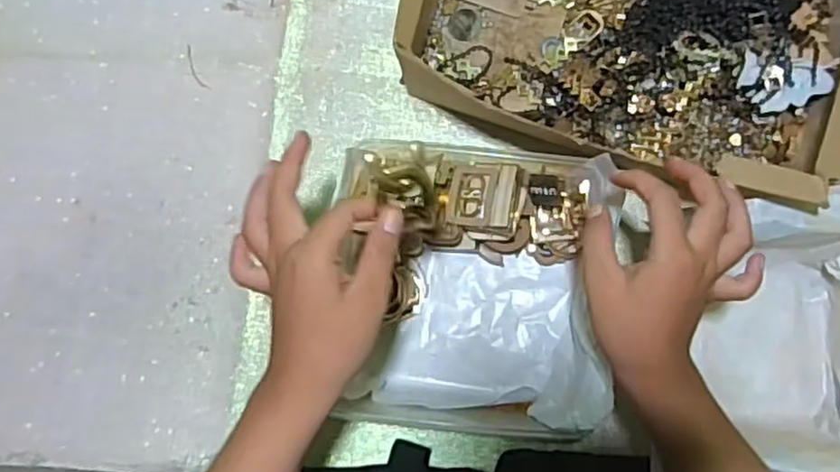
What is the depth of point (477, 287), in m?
0.478
